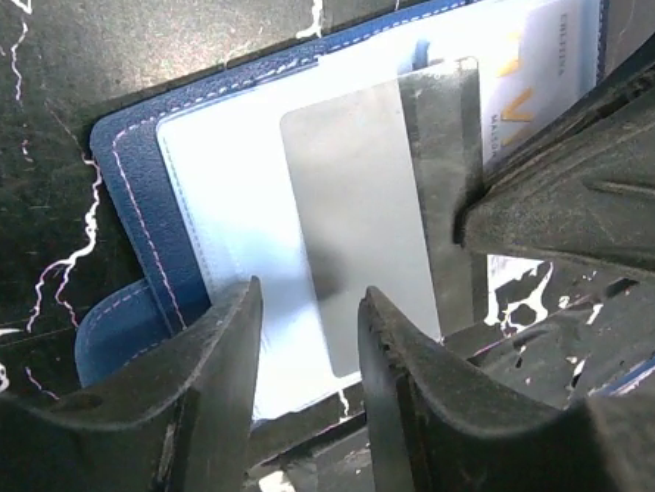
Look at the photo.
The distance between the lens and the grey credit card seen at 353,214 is 15.6 cm.
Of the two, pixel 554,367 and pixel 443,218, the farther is pixel 554,367.
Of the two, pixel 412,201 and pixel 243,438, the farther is pixel 412,201.
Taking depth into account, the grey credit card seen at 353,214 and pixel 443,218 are 3.1 cm apart.
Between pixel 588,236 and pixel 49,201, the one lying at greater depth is pixel 588,236.
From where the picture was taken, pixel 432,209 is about 16.7 cm away.
